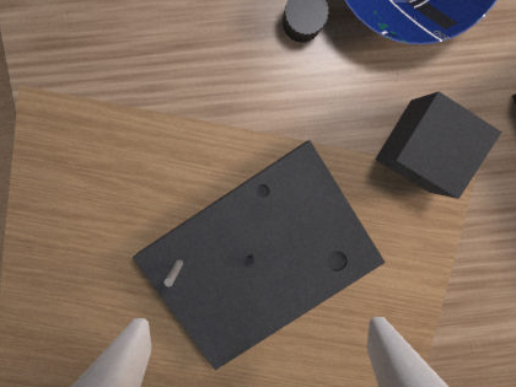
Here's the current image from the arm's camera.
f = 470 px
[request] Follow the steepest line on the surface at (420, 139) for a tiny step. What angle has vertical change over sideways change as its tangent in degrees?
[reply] 0
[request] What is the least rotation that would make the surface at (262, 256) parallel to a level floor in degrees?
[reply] 0
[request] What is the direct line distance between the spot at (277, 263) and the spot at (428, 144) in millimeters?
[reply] 133
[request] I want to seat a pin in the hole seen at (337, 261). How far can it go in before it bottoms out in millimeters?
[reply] 4
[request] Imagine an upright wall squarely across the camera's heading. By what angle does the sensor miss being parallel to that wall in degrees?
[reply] 85
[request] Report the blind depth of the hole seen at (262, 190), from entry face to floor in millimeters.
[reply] 4
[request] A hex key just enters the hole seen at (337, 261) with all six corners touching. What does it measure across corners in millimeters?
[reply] 15
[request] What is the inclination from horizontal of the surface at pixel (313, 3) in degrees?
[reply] 0
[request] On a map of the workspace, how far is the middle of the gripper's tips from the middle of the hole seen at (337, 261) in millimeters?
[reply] 66
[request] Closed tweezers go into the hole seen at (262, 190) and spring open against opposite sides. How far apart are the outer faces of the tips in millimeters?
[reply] 10
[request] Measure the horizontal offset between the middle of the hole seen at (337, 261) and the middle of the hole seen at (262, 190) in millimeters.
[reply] 76
